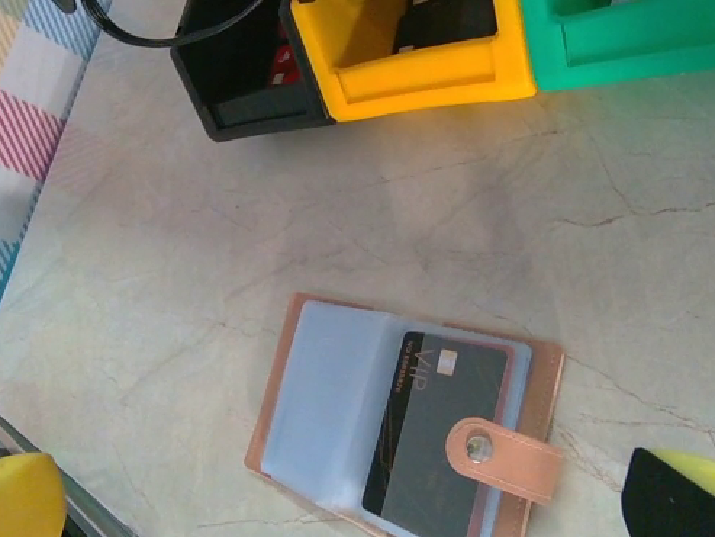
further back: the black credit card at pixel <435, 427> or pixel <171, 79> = pixel <171, 79>
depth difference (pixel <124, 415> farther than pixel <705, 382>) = 21.9 cm
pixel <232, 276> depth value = 39.1 cm
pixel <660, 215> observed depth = 23.2 cm
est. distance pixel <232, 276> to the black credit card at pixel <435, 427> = 19.4 cm
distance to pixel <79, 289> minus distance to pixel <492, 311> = 26.8 cm
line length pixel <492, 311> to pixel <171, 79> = 41.8 cm
